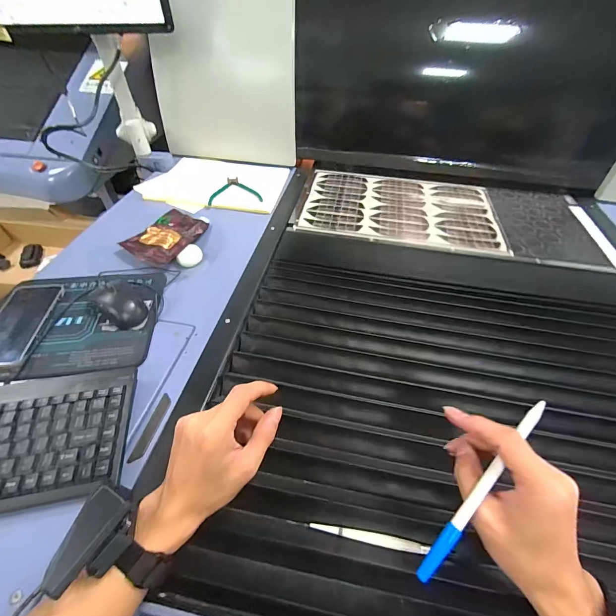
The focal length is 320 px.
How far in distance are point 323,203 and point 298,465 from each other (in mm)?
592

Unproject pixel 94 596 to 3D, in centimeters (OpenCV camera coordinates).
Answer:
(-16.1, 21.8, 24.3)

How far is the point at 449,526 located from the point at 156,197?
833 millimetres

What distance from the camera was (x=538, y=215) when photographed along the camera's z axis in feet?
2.498

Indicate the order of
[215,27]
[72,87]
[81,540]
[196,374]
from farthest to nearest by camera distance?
[72,87], [215,27], [196,374], [81,540]

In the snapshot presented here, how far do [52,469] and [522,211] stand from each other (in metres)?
0.982

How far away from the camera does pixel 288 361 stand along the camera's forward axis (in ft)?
1.563

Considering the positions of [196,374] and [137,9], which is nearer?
[196,374]

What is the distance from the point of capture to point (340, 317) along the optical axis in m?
0.551

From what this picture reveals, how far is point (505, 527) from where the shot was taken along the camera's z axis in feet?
0.806

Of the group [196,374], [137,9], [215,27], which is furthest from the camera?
[215,27]

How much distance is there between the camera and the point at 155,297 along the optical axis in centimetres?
53.2

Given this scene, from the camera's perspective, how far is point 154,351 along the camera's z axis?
0.470 meters

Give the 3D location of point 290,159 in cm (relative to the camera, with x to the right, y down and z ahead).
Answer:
(-4.9, -41.5, 89.9)

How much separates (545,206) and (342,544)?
87.7cm

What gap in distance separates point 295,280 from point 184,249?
0.242 meters

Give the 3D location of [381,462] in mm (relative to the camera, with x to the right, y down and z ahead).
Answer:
(89, 188, 391)

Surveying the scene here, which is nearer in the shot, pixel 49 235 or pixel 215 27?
pixel 215 27

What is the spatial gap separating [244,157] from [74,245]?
0.507 m

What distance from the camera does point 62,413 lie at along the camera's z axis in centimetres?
37.5

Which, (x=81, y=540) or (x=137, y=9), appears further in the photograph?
(x=137, y=9)

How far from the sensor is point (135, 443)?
0.378 m

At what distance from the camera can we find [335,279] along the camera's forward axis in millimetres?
604
